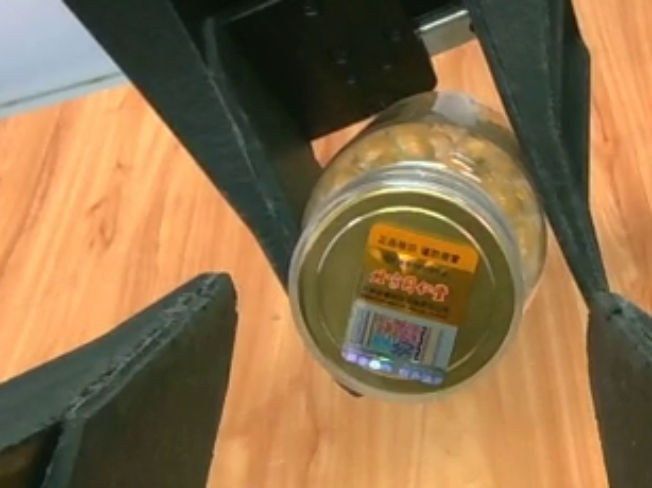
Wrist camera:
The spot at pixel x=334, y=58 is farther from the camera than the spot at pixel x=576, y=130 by 0.029 m.
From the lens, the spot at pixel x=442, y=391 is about 0.144 m away.
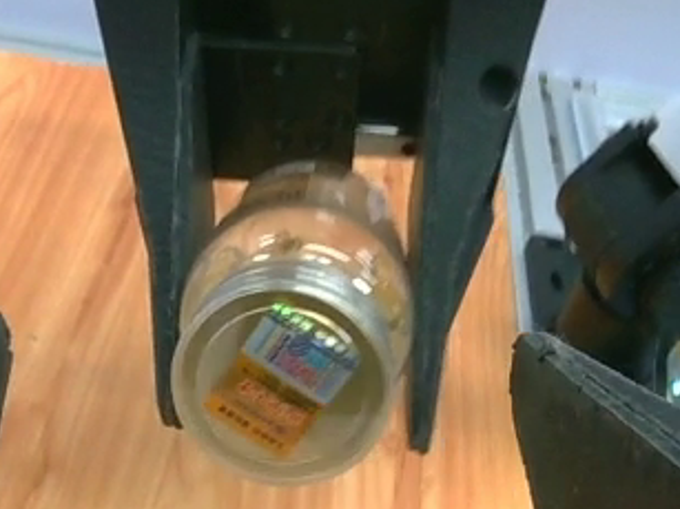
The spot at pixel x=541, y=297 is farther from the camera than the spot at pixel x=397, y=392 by 0.406 m.
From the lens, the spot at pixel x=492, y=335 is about 0.540 m away.
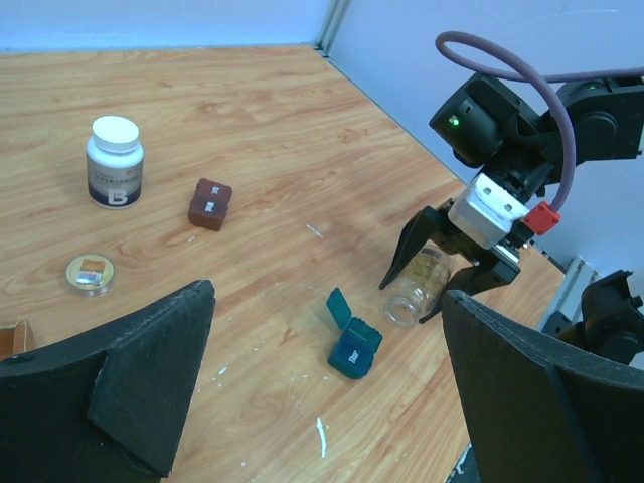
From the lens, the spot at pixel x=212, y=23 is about 0.698 m away.
